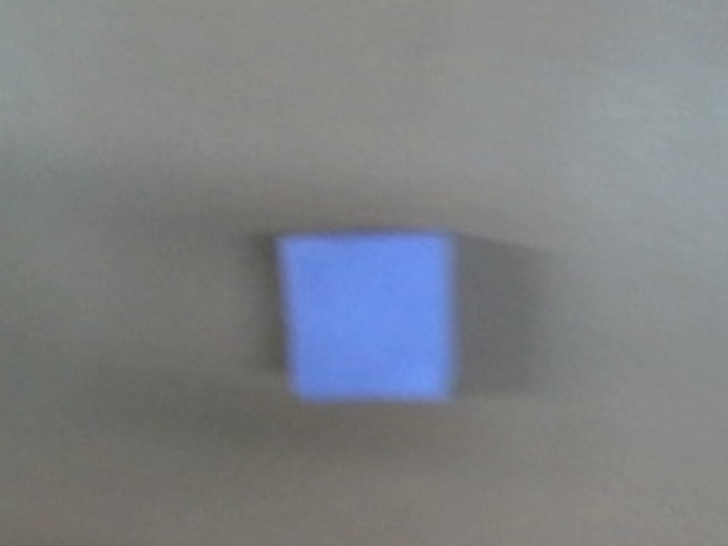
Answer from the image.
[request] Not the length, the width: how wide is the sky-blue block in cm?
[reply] Approximately 6.4 cm
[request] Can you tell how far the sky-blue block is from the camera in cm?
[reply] Approximately 36.7 cm
